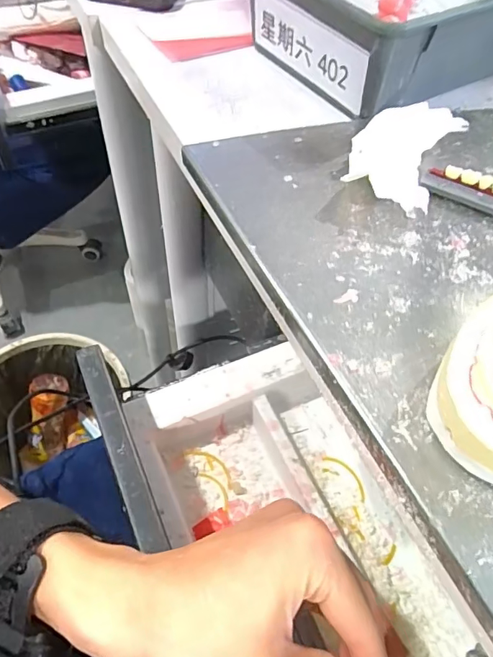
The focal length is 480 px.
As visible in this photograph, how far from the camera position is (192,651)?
0.574ft

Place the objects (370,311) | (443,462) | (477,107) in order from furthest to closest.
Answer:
(477,107) > (370,311) > (443,462)

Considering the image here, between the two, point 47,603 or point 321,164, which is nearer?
point 47,603

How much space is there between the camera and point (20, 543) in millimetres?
189

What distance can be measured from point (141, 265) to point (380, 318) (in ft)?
2.05

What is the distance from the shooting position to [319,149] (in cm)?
29.6

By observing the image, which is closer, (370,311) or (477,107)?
(370,311)

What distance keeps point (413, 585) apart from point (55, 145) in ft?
2.84

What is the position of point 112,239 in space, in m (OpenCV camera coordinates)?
(-0.412, -0.273, 1.472)

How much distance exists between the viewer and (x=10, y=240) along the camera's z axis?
1071mm

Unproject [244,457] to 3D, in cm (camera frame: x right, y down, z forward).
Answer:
(-0.1, 9.6, 35.7)

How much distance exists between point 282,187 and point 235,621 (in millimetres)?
213

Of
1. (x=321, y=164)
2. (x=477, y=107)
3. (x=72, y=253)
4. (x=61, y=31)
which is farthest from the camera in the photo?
(x=72, y=253)

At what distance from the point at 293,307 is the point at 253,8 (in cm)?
26.1

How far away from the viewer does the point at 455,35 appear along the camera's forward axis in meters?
0.30

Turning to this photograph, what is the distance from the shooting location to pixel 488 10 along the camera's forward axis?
296mm

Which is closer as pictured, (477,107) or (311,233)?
(311,233)

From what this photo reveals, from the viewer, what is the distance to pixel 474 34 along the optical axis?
0.31m

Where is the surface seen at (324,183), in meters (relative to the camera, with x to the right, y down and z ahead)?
(0.044, -0.083, 0.274)

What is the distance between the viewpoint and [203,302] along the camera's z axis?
56.6cm

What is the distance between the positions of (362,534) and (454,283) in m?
0.19

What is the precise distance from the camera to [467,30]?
300 millimetres

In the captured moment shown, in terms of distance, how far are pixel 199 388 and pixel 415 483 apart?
19.7cm
